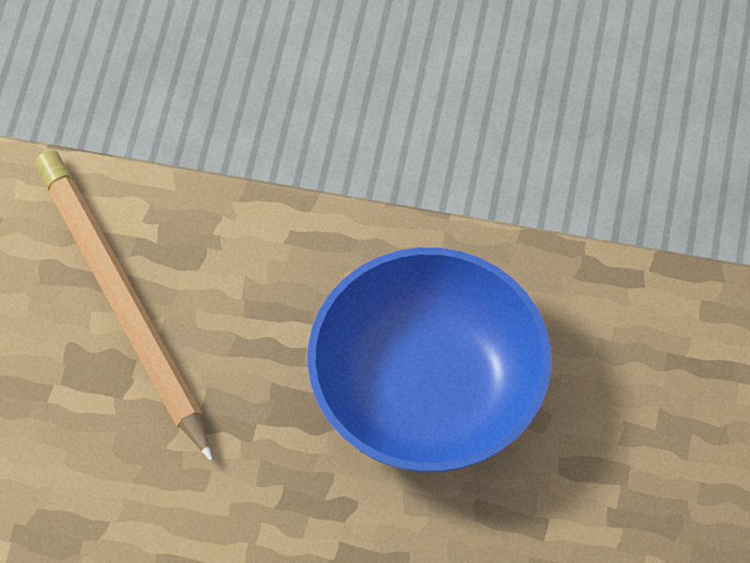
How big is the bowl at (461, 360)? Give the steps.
True span ≈ 8.9 cm
Endpoints: (307, 360), (550, 360)
Span in pixels = 550 - 307 = 243 px
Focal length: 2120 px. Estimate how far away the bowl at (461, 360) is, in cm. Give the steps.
Depth = focal length × true span / span in pixels = 2120 × 8.9 / 243 = 77.6 cm
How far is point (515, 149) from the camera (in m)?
1.888
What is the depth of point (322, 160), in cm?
188.4
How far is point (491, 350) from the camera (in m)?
0.801
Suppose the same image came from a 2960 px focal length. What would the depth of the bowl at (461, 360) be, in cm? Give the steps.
Depth = focal length × true span / span in pixels = 2960 × 8.9 / 243 = 108.4 cm
